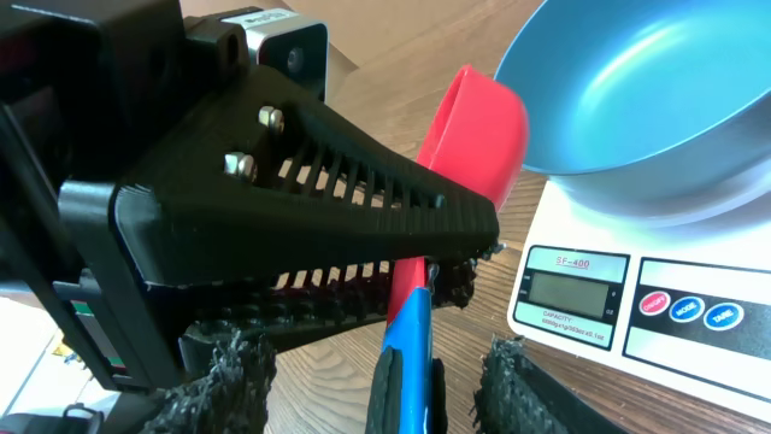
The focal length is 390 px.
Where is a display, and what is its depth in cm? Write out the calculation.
Pixel: (574, 294)
Endpoints: (532, 285), (604, 301)
Apparent span = sqrt((604 - 532)^2 + (301 - 285)^2) = 74 px
Physical span: about 4.6 cm
Distance = focal length * physical span / apparent span = 390 * 4.6 / 74 = 24.2 cm
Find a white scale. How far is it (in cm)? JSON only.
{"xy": [643, 295], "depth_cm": 21.0}
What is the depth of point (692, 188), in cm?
18.2
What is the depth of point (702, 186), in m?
0.183
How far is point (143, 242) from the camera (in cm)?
6.7
